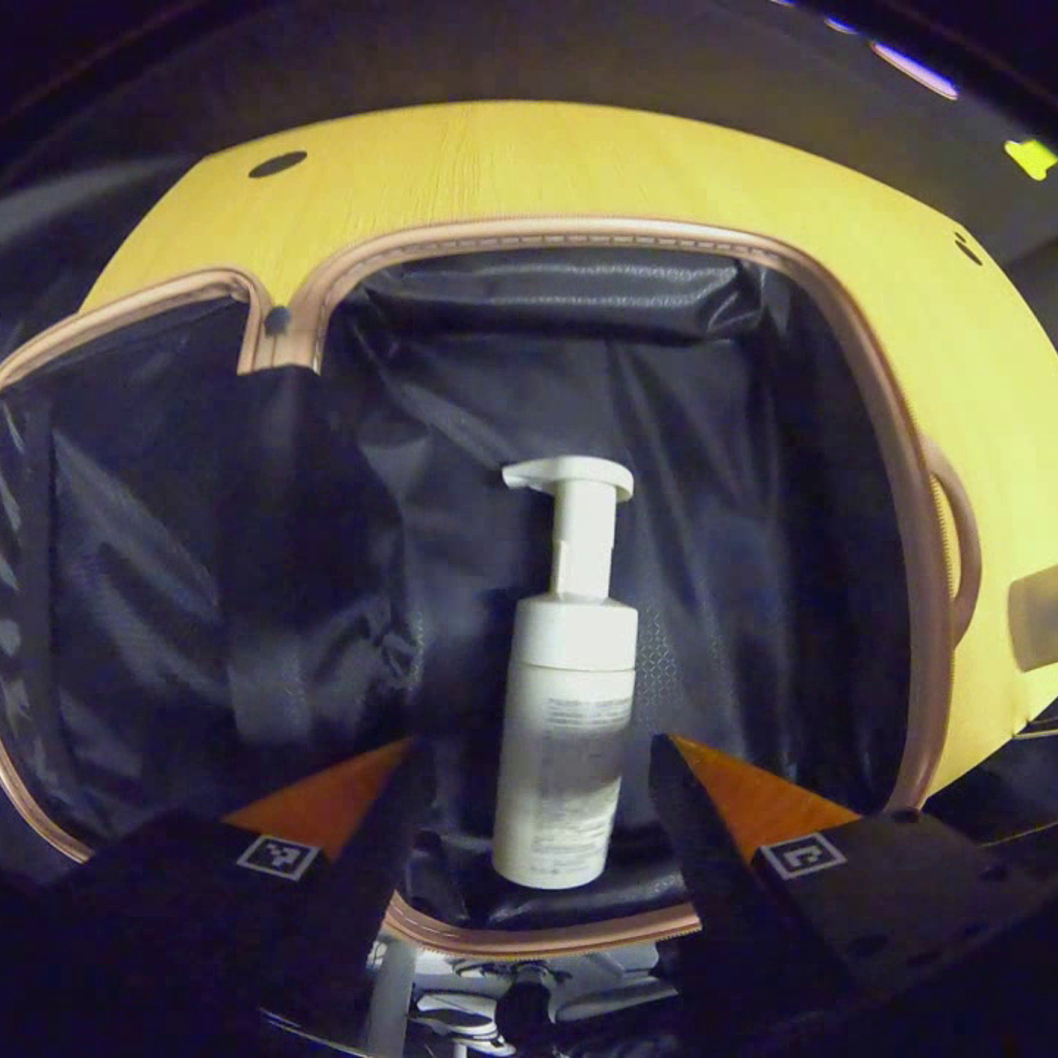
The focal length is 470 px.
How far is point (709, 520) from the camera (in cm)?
20.6
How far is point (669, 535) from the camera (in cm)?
20.2
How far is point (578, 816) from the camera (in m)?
0.133
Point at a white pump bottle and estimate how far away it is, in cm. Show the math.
Location: (572, 651)
Edges: (509, 670), (634, 674)
Span in pixels = sqrt((634 - 509)**2 + (674 - 670)**2) = 125 px
Actual span ~ 4.1 cm
Depth = focal length * actual span / span in pixels = 470 * 4.1 / 125 = 15.4 cm
